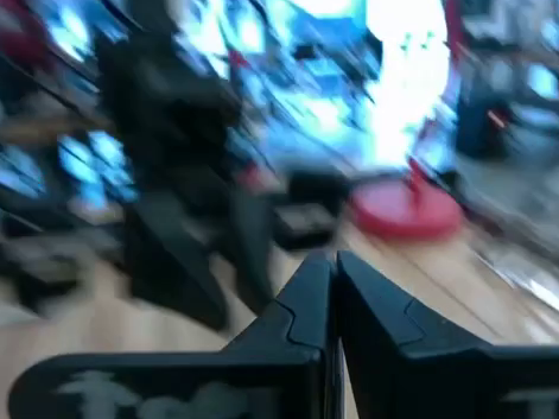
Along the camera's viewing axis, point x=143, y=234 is 0.183 meters out.
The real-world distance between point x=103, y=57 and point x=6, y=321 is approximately 0.313 meters.
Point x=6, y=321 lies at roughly 0.403 meters from the camera.
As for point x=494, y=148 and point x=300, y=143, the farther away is point x=300, y=143.
